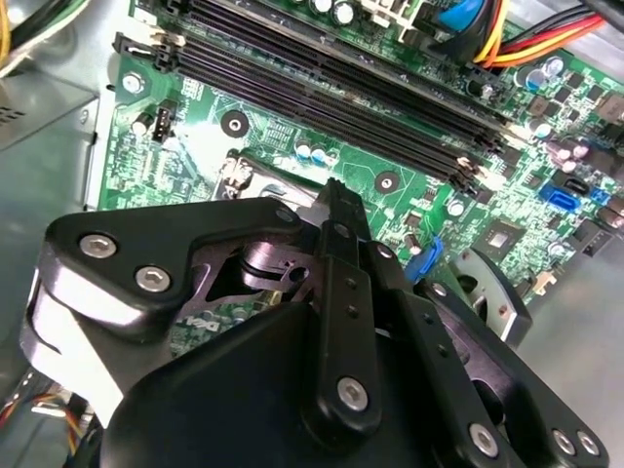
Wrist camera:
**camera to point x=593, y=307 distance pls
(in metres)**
about 0.229 metres

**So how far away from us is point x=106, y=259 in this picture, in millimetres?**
about 70 millimetres

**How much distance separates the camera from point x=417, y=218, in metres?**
about 0.195 metres

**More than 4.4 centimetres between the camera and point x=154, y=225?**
yes

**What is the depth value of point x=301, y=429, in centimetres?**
about 6.3 centimetres

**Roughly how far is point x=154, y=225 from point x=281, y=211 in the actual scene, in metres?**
about 0.041 metres

